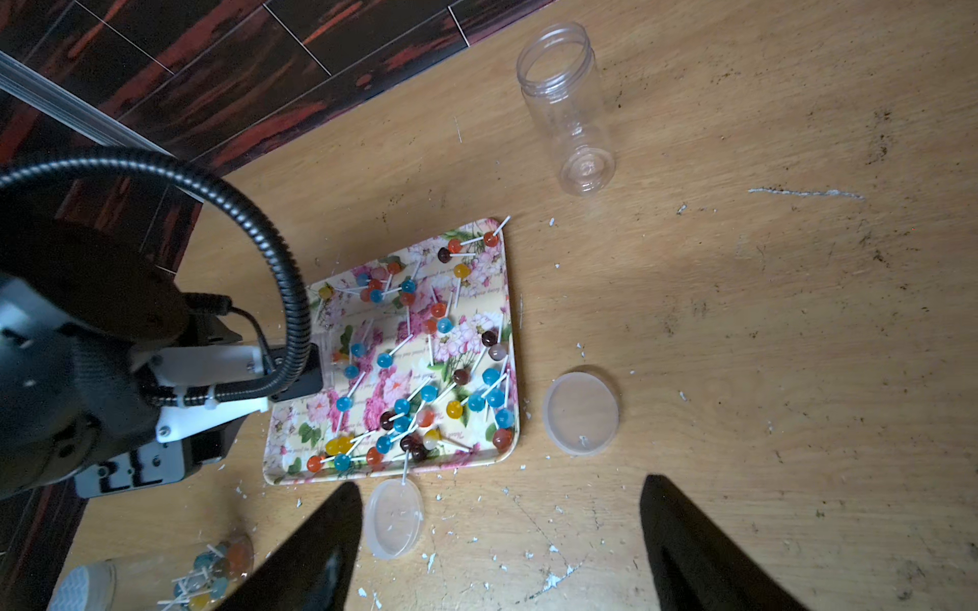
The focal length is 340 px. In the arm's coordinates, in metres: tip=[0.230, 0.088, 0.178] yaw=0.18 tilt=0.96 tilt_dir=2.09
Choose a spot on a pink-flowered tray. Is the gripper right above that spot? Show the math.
Pink-flowered tray: pixel (504, 328)
Where the gripper would land: (602, 481)
Offset right in the picture ≈ -0.071 m
Offset up in the picture ≈ 0.113 m
Picture right, in the arm's axes = (cos(yaw), sin(yaw)) = (cos(0.18), sin(0.18)) = (0.984, 0.179)
Picture up, in the arm's axes = (-sin(yaw), cos(yaw)) = (-0.179, 0.984)
Move = offset right × picture right + offset up × picture up = -0.071 × (0.984, 0.179) + 0.113 × (-0.179, 0.984) = (-0.090, 0.098) m
New position = tip + move = (0.230, 0.088) + (-0.090, 0.098) = (0.140, 0.186) m
Length of the move = √((-0.090)² + 0.098²) = 0.133 m
Lined up (within 0.02 m)? 0.133 ≥ 0.02, so no
